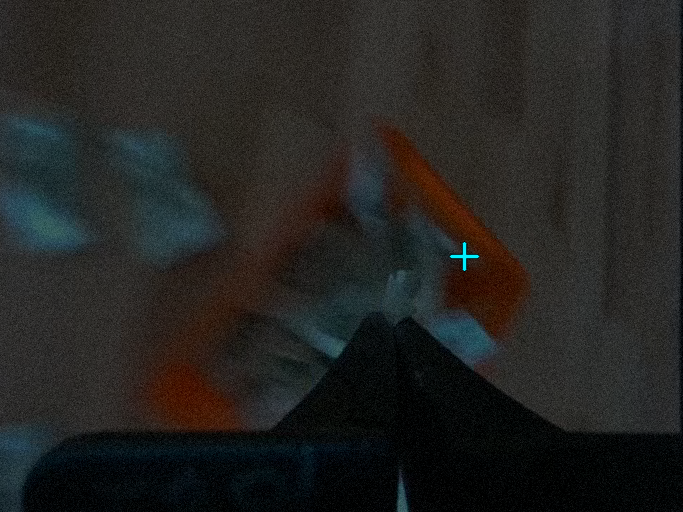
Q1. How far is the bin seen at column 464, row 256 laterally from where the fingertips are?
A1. Right: 4.8 centimetres.

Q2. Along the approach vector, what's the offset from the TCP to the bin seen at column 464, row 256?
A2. About 13.0 centimetres.

